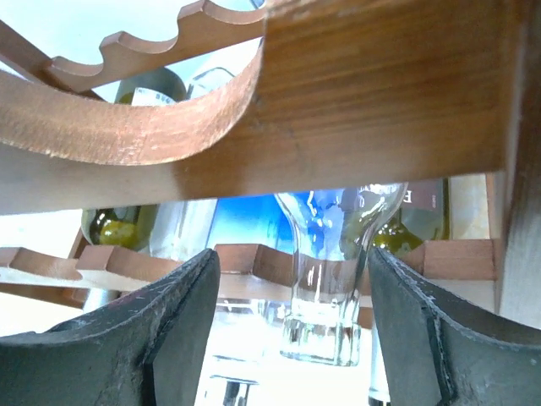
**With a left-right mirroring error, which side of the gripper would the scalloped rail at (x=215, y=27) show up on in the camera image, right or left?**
right

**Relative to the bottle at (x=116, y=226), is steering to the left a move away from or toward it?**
toward

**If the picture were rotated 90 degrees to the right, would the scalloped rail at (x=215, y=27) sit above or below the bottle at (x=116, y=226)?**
below

